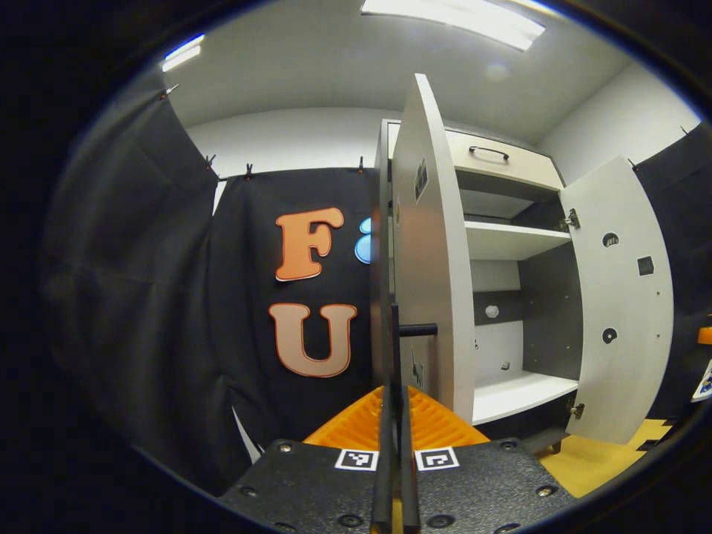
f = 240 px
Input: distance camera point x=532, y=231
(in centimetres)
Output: 41.5 centimetres
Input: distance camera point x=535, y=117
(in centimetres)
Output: 129.6 centimetres
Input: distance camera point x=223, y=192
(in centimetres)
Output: 87.9 centimetres
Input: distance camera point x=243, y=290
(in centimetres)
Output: 84.3 centimetres
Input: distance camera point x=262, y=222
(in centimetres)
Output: 90.6 centimetres
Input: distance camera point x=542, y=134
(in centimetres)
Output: 145.9 centimetres
